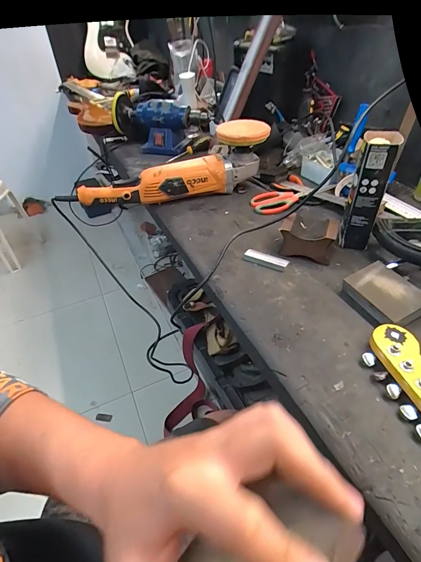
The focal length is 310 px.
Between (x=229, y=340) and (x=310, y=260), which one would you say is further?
(x=229, y=340)

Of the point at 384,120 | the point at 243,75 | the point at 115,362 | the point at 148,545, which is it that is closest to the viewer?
the point at 148,545

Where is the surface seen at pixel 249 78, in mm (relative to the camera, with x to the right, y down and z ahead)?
(107, -557, 860)

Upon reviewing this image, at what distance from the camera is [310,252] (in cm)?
55.7

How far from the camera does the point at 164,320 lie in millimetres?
1559

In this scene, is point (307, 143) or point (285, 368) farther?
point (307, 143)

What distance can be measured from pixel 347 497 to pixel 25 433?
27.6 centimetres

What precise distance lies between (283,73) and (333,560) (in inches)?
41.65

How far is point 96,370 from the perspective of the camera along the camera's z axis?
161.2 centimetres

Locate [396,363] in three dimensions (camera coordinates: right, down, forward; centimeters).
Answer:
(22.8, 10.1, 38.4)

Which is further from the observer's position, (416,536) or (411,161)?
(411,161)

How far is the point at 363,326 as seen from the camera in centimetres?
45.7

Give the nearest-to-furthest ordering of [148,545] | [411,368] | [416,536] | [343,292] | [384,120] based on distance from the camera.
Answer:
[148,545] → [416,536] → [411,368] → [343,292] → [384,120]

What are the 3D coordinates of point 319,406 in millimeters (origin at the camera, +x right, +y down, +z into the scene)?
(131, 150, 375)

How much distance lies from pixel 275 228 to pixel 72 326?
1.319 m

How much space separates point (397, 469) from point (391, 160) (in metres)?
0.422

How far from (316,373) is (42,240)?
197.6 centimetres

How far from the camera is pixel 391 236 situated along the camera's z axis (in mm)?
529

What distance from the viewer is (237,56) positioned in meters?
1.050

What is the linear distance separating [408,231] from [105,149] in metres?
1.022

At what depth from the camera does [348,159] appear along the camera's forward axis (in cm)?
74.4

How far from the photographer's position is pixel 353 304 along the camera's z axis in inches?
19.22

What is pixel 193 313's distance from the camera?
0.993m
